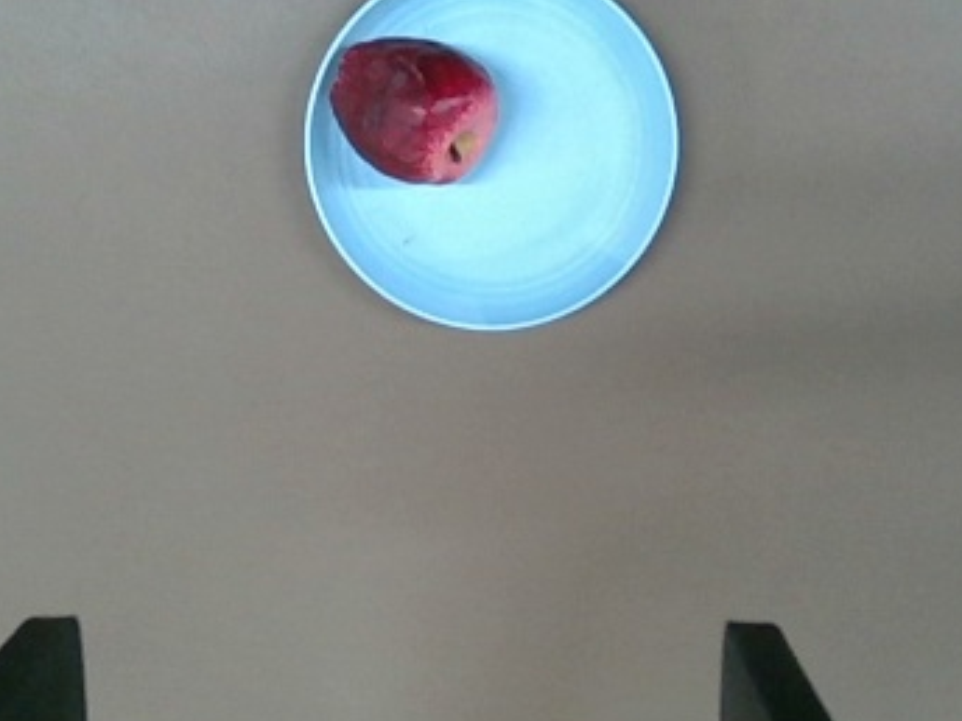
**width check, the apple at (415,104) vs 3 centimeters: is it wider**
Yes.

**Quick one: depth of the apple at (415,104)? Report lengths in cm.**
52.3 centimeters.

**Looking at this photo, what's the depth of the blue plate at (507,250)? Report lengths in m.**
0.605 meters.

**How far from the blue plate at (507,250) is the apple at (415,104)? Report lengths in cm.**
11.7 centimeters.

